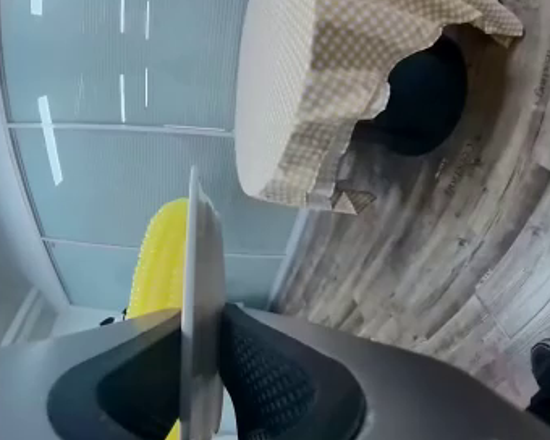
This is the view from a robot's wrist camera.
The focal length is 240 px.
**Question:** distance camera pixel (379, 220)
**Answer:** 128.4 centimetres.

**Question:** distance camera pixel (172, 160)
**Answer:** 149.9 centimetres.

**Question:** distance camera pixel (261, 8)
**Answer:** 69.4 centimetres.

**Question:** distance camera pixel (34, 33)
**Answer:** 73.2 centimetres.

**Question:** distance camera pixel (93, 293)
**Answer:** 215.1 centimetres.

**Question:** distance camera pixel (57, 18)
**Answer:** 74.5 centimetres.

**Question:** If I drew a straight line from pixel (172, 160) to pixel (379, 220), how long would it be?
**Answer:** 130.0 centimetres.

